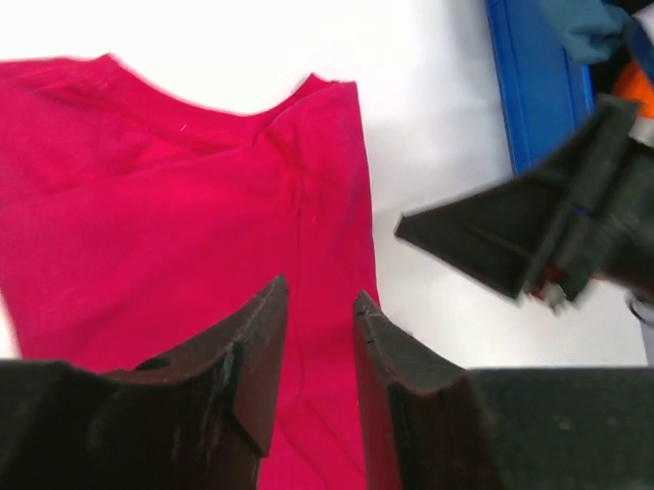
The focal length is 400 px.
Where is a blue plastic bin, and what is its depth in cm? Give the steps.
Pixel: (546, 89)
Edges: (500, 87), (589, 73)
Span in pixels = √((589 - 500)² + (87 - 73)²) = 90 px
Real span ≈ 8.5 cm
Depth = focal length × real span / span in pixels = 400 × 8.5 / 90 = 37.8 cm
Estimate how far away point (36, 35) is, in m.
0.215
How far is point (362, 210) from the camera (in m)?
0.302
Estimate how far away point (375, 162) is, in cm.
32.9
